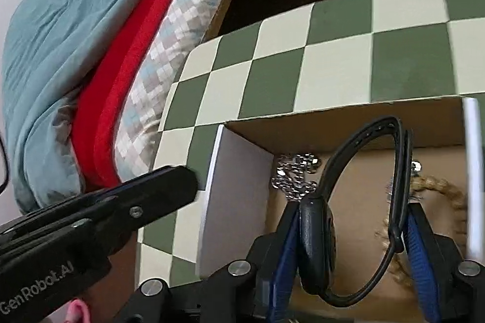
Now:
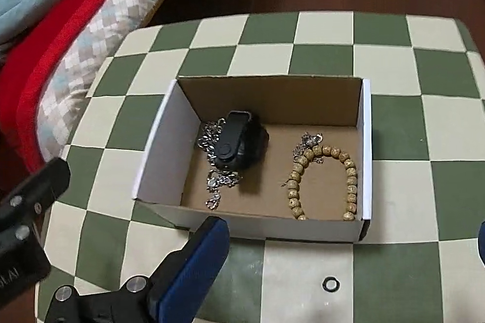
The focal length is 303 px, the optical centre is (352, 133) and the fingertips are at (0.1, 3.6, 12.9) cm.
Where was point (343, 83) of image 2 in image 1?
[441, 104]
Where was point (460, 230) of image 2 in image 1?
out of view
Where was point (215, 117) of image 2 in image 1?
[289, 150]
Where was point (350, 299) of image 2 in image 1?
out of view
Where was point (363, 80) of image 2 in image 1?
[466, 103]
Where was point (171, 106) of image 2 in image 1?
[223, 158]
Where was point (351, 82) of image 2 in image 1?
[449, 102]
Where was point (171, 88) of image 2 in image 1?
[219, 138]
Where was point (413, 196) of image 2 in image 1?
out of view
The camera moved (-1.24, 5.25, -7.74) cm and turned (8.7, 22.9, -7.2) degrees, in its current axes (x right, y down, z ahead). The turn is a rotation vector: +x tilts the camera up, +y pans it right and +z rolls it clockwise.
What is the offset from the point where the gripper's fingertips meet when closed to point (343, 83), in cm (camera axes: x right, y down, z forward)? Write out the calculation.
In image 1: (441, 104)
Lens distortion: small
Corrected for the turn = (441, 104) rotated by (-8.7, -22.9, 7.2) degrees = (317, 154)
Parallax in y = 154 - 83 = 71 px
Pixels from centre = 154 - 133 = 21 px
Depth = (focal length × move down - pixels from centre × move ahead) / parallax = (303 × 5.25 - 21 × (-7.74)) / 71 = (1590.75 - (-162.54)) / 71 = 1753.29 / 71 = 24.7 cm
Right of the camera = (x - centre x) × depth / focal length = (343 - 352) × 24.7 / 303 = -0.7 cm
Down from the camera = (y - centre y) × depth / focal length = (83 - 133) × 24.7 / 303 = -4.1 cm
Offset = (right, down, depth) - fingertips = (-0.7, -4.1, 24.7) - (0.1, 3.6, 12.9) = (-0.8, -7.7, 11.8) cm
Between the fingers? no
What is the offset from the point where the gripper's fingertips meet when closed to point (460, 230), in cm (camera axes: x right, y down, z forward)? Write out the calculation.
In image 1: out of view, so can't triangulate
Estimated depth ≈ 24.7 cm
Right of the camera ≈ 9.6 cm
Down from the camera ≈ 8.6 cm
Offset = (right, down, depth) - fingertips = (9.6, 8.6, 24.7) - (0.1, 3.6, 12.9) = (9.5, 5.0, 11.8) cm
Between the fingers? no
